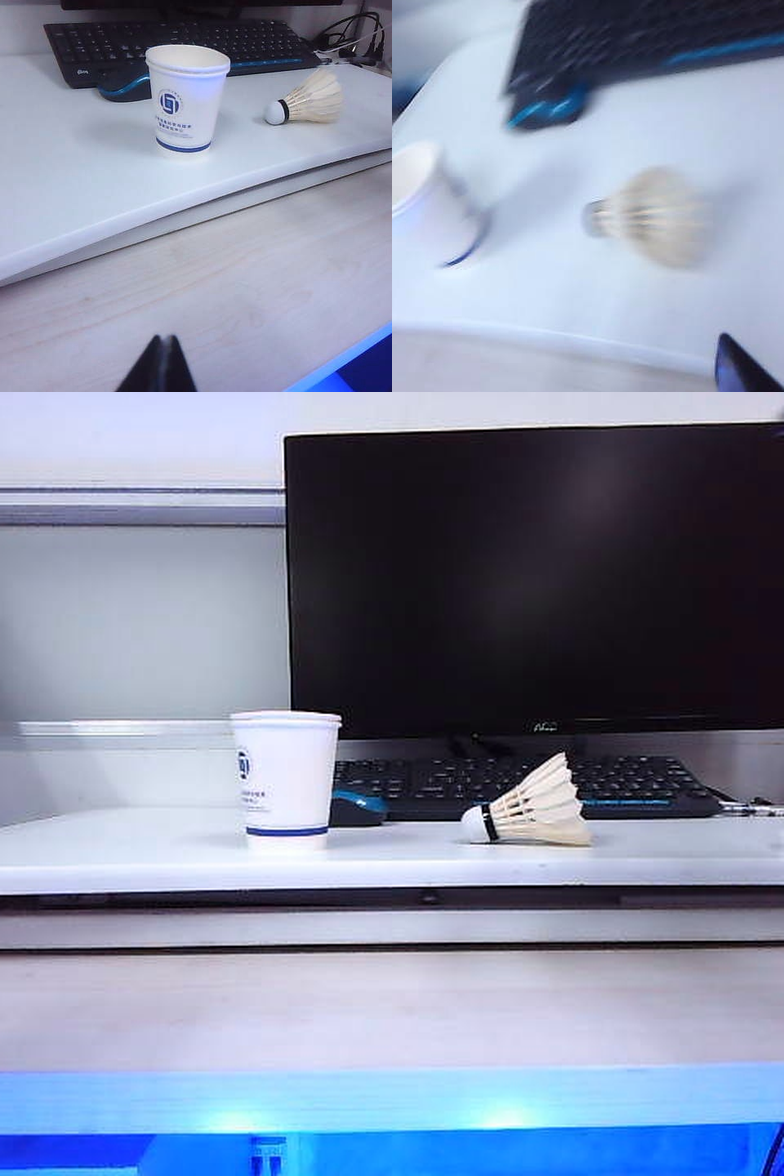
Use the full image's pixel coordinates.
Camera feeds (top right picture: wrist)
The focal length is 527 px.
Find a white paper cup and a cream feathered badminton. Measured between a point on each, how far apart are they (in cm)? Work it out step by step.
White paper cup: pixel (421, 203), depth ~ 38.1 cm
Cream feathered badminton: pixel (654, 215), depth ~ 35.5 cm
Gap in the image plane ~ 16.3 cm
Depth gap = 38.1 - 35.5 = 2.6 cm
Total distance = sqrt(gap in the image plane**2 + depth gap**2) = sqrt(16.3**2 + 2.6**2) = 16.5 cm
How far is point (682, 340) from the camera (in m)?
0.295
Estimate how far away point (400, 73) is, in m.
0.941
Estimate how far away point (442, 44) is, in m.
0.845
